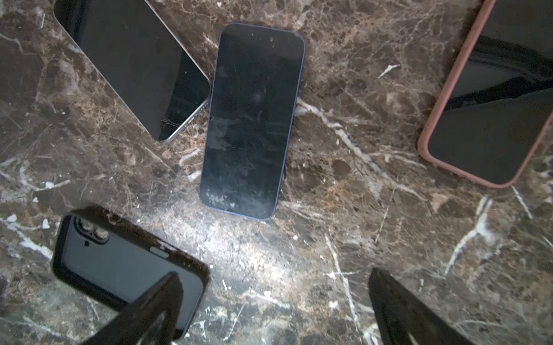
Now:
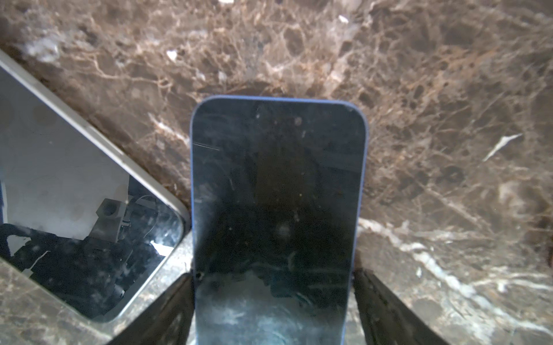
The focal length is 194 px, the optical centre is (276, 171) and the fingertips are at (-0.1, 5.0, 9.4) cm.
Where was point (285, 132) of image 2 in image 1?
[264, 44]
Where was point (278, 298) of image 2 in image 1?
[250, 137]
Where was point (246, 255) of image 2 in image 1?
[236, 109]
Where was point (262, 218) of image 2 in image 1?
[247, 89]
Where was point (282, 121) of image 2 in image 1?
[263, 38]
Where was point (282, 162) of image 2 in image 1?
[261, 60]
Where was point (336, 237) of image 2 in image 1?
[284, 104]
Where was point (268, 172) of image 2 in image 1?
[254, 64]
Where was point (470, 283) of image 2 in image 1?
[368, 153]
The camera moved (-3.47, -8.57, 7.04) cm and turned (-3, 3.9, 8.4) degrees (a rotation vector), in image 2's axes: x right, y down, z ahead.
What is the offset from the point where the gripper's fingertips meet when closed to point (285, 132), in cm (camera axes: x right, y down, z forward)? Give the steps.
In image 1: (264, 44)
Lens distortion: small, but non-square pixels can throw off triangulation
Estimated depth ≈ 7.7 cm
Right of the camera ≈ 0.4 cm
Down from the camera ≈ -1.4 cm
From the fingertips = (right, down, depth) - fingertips = (0.4, -1.4, 7.7) - (-0.1, 5.0, 9.4) = (0.5, -6.4, -1.7) cm
Between the fingers? no
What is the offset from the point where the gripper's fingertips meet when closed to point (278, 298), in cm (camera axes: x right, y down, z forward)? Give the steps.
In image 1: (250, 137)
Lens distortion: small
With the camera's turn undone = (250, 137) rotated by (3, -3.9, -8.4) degrees = (231, 131)
Disparity in y = 131 - 298 = -167 px
Pixels from centre = 131 - 171 = -40 px
Depth = (focal length · move down - pixels from centre · move ahead) / disparity = (194 · (-8.57) - (-40) · 7.04) / (-167) = (-1662.58 - (-281.6)) / (-167) = -1380.98 / (-167) = 8.3 cm
Right of the camera ≈ 0.1 cm
Down from the camera ≈ 5.1 cm
From the fingertips = (right, down, depth) - fingertips = (0.1, 5.1, 8.3) - (-0.1, 5.0, 9.4) = (0.2, 0.1, -1.1) cm
Between the fingers? yes
